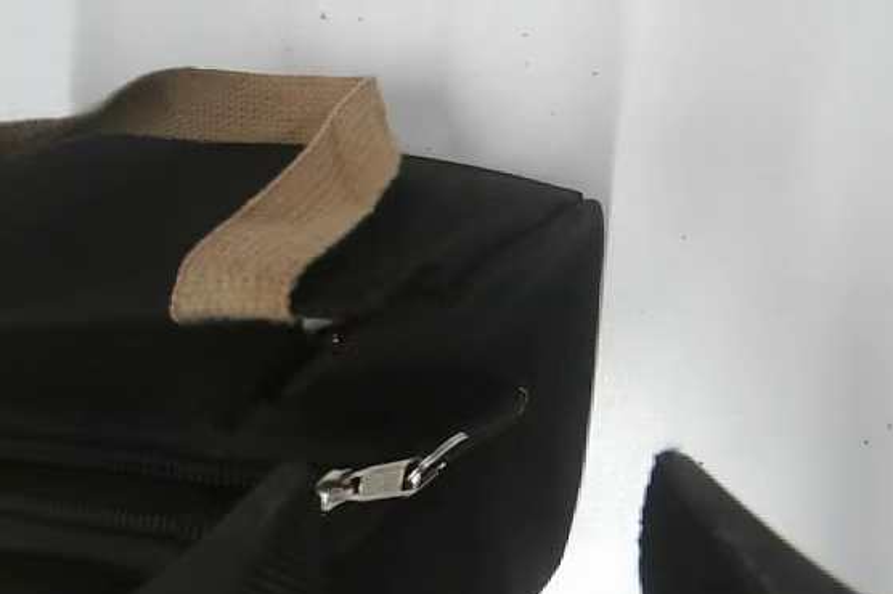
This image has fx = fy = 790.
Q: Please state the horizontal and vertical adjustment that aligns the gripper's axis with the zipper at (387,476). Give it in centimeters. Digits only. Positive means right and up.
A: (-2.1, -2.8)
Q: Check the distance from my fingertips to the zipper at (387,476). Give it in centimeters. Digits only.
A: 6.6
